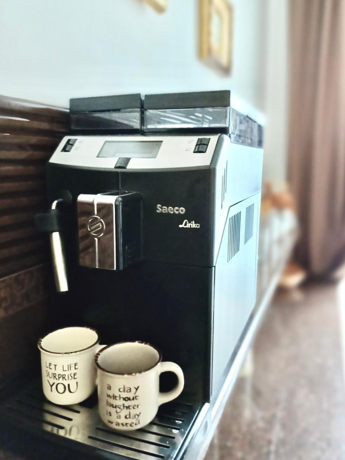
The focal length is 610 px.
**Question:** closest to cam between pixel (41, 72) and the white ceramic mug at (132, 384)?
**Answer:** It looks like the white ceramic mug at (132, 384) is nearer.

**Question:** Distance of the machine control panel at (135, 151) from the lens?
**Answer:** 0.744 meters, roughly.

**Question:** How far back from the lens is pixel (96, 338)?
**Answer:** Somewhere near 0.763 meters.

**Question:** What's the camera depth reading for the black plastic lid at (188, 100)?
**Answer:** I'd estimate 0.752 meters.

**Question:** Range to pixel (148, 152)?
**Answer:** I'd say 0.737 meters.

